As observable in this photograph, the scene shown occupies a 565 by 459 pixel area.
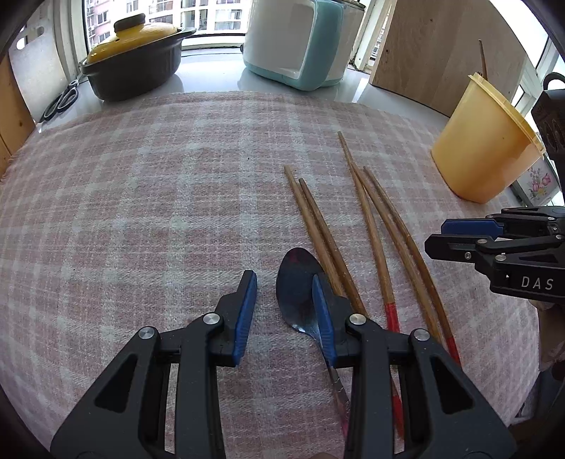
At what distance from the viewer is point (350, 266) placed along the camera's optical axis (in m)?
0.14

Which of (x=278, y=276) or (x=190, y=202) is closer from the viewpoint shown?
(x=278, y=276)

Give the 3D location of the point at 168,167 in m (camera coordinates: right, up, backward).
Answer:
(-0.094, 0.045, -0.156)

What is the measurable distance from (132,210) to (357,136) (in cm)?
23.0

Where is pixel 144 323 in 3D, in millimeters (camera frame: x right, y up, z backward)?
(-82, -59, -99)

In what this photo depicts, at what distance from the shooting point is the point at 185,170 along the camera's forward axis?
0.517 ft

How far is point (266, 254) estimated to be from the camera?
0.446 feet

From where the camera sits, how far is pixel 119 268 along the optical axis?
11.1 centimetres

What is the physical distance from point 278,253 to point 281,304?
34mm

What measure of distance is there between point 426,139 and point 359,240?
0.24 metres

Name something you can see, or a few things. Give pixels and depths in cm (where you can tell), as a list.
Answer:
- metal spoon (300, 286): 12.0 cm
- yellow plastic container (487, 148)
- pink plaid cloth (141, 197): 13.9 cm

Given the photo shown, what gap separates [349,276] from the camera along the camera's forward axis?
0.438ft

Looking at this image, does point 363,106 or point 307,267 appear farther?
point 363,106

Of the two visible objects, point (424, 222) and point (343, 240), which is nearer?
point (343, 240)

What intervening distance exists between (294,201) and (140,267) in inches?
4.61

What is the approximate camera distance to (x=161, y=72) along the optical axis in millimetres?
211

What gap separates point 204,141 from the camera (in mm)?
177

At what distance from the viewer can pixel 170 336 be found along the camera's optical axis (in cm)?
7.0
